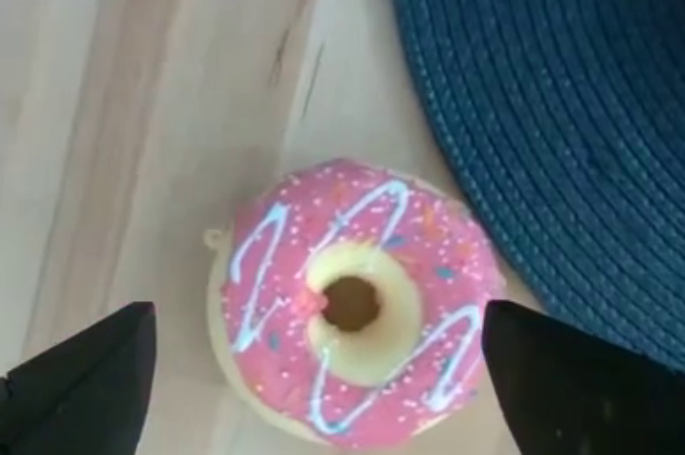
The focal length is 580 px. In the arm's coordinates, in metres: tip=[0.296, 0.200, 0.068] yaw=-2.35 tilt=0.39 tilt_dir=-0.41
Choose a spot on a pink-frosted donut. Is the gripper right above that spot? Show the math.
Pink-frosted donut: at (348, 304)
Spot straight below the gripper: (346, 299)
Offset right in the picture ≈ 0.000 m
Offset up in the picture ≈ -0.001 m
Picture right, in the arm's axes = (cos(yaw), sin(yaw)) = (cos(-2.35), sin(-2.35)) = (-0.703, -0.711)
Picture up, in the arm's axes = (-sin(yaw), cos(yaw)) = (0.711, -0.703)
Move = offset right × picture right + offset up × picture up = 0.000 × (-0.703, -0.711) + (-0.001) × (0.711, -0.703) = (-0.001, 0.001) m
Goal = tip + move = (0.296, 0.200) + (-0.001, 0.001) = (0.295, 0.201) m
Distance to move = √((-0.001)² + 0.001²) = 0.001 m
Lined up (within 0.02 m)? 0.001 < 0.02, so yes
